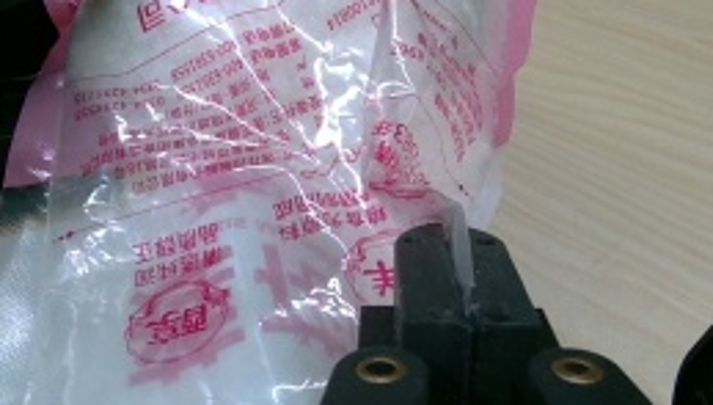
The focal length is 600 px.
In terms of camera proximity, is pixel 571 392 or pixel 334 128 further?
pixel 334 128

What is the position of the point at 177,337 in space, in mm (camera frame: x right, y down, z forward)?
(-40, 30, 134)

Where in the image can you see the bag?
(265, 183)

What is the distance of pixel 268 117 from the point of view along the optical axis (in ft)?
0.499

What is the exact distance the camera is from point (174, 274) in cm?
14.0

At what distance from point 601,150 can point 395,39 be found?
192mm

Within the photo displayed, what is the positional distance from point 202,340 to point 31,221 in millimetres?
57

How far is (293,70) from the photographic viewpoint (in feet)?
0.501

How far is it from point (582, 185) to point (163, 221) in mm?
214

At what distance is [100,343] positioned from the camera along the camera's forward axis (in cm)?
13.7

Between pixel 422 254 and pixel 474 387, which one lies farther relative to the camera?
pixel 422 254

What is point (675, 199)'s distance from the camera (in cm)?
27.2

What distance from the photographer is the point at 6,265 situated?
0.145m

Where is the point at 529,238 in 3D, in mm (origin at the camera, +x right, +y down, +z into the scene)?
(82, 17, 278)

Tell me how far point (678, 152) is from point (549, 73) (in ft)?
0.298

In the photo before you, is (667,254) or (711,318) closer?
(711,318)

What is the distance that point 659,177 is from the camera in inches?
11.11

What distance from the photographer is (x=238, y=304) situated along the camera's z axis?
123 millimetres
